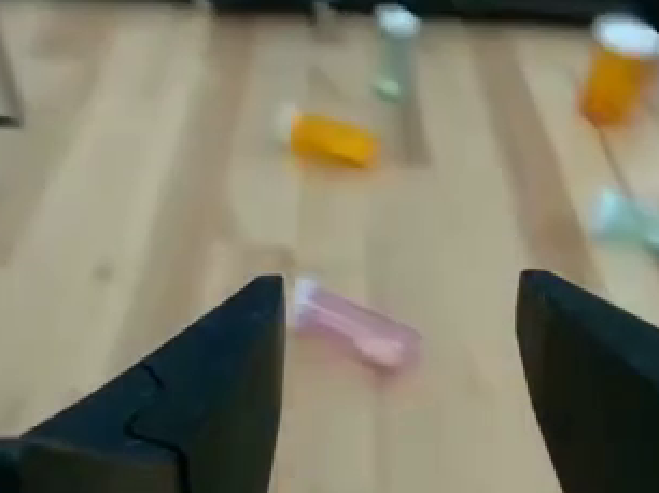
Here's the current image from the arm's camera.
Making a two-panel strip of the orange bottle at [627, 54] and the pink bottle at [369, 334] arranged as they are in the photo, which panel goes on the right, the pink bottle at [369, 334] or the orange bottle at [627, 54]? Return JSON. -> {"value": "the orange bottle"}
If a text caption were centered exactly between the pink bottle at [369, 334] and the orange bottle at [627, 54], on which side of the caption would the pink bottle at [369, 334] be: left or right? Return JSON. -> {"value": "left"}
